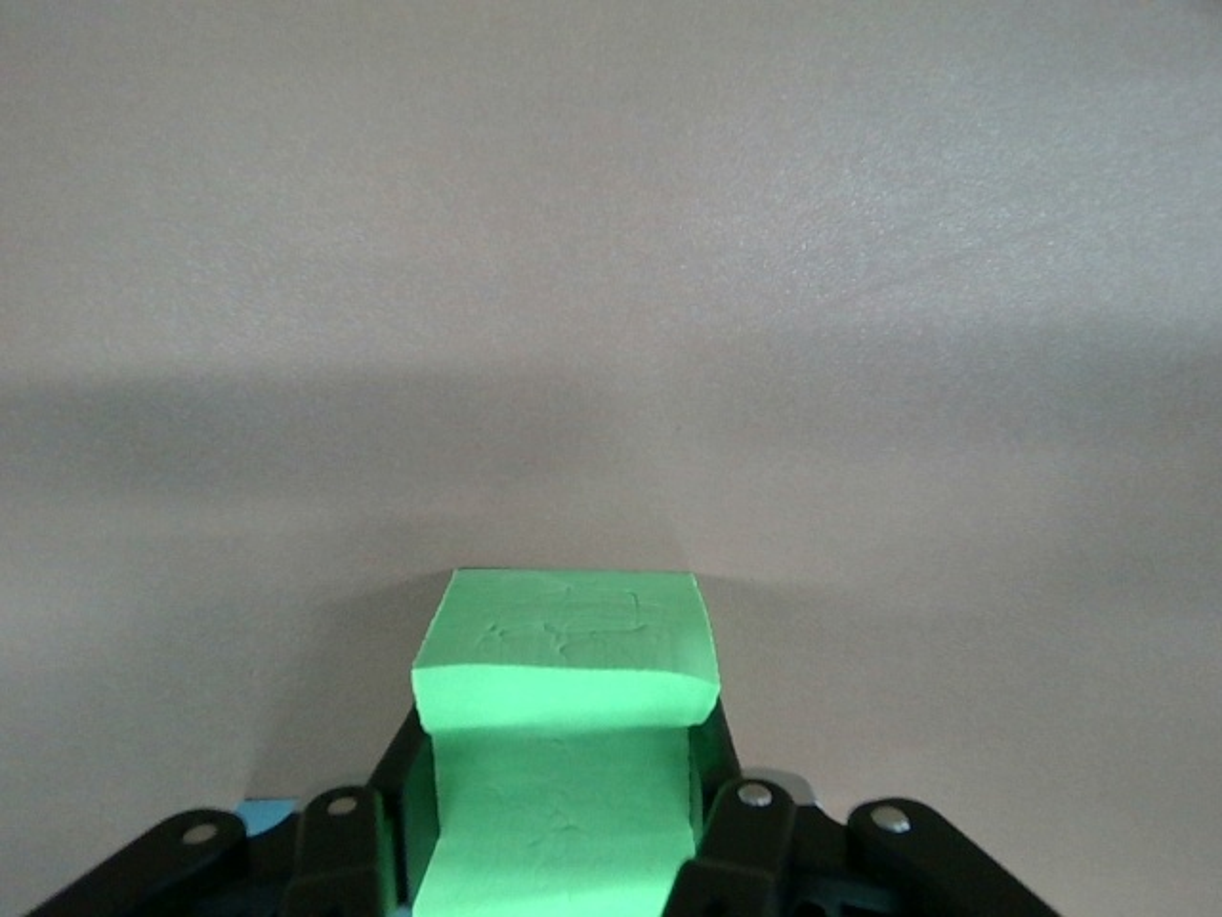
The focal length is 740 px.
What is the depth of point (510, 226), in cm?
18.0
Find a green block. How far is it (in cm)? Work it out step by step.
Pixel: (562, 682)
Edge pixels: (434, 743), (686, 743)
Apparent size = 686 - 434 = 252 px
Physical size: about 4.7 cm
Depth = focal length * physical size / apparent size = 740 * 4.7 / 252 = 13.8 cm
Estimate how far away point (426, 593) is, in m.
0.195
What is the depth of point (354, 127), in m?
0.176
